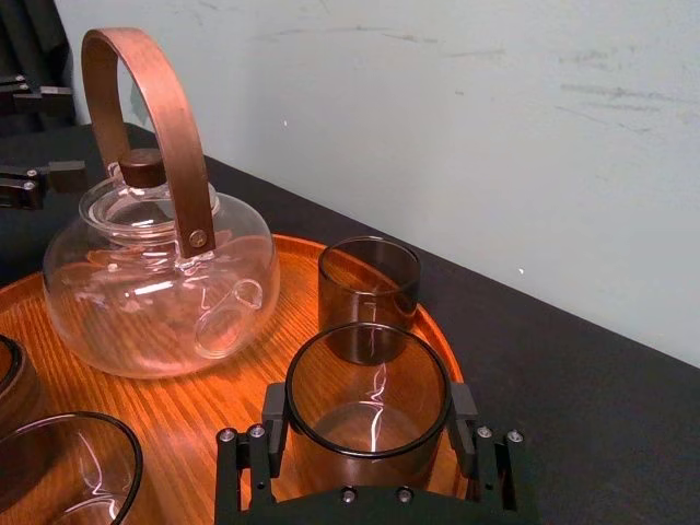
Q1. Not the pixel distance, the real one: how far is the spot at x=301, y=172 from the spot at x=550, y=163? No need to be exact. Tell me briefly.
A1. Around 28 centimetres, point to point.

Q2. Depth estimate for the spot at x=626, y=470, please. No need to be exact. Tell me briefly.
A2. 23 centimetres from the camera.

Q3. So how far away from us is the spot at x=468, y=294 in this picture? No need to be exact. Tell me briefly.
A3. Depth: 36 centimetres.

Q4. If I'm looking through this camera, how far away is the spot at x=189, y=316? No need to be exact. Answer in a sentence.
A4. I'd estimate 23 centimetres.

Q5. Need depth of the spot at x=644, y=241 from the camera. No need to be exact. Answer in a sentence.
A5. It's 30 centimetres away.

